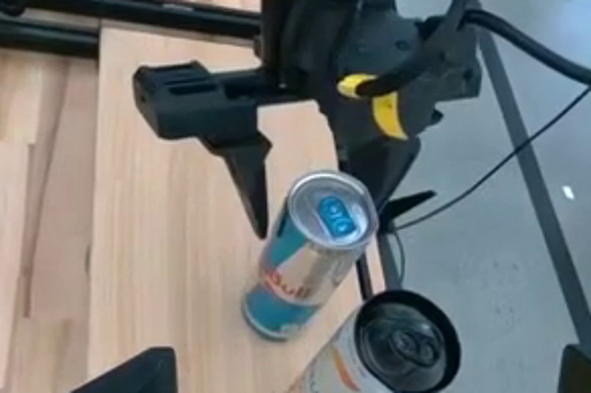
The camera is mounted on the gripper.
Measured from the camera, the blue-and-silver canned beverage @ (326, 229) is 360 millimetres away.
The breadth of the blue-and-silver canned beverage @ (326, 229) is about 49 millimetres.
